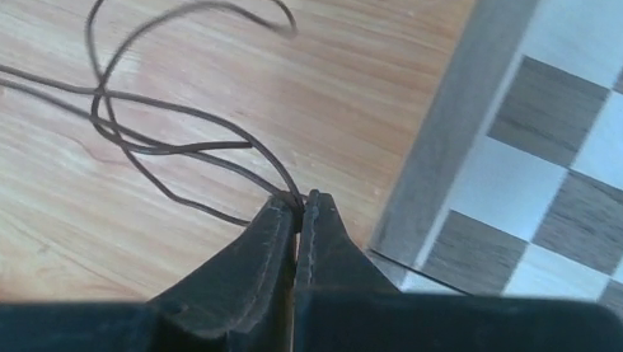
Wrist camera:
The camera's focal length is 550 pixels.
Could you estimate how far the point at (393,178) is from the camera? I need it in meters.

About 0.228 m.

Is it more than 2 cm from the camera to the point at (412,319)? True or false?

True.

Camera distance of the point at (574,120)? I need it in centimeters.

About 18.3 cm.

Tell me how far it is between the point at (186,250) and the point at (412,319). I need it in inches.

About 9.3 in.

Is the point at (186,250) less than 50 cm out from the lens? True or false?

True.

